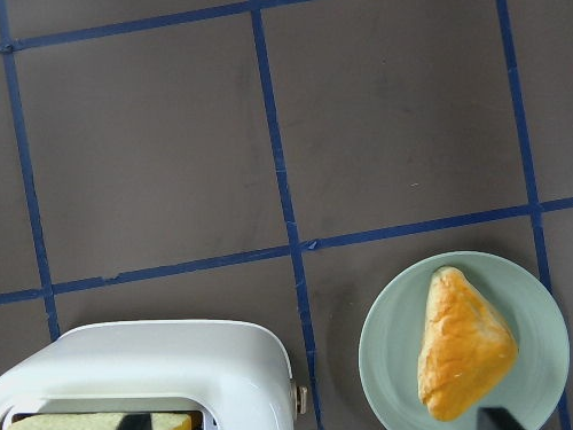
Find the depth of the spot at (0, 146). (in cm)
51.0
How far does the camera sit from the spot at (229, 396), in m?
0.358
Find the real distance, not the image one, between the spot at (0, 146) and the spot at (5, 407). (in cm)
26.6
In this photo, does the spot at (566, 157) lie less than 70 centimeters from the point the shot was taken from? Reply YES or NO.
YES.
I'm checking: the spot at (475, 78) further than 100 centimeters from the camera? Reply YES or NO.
NO.
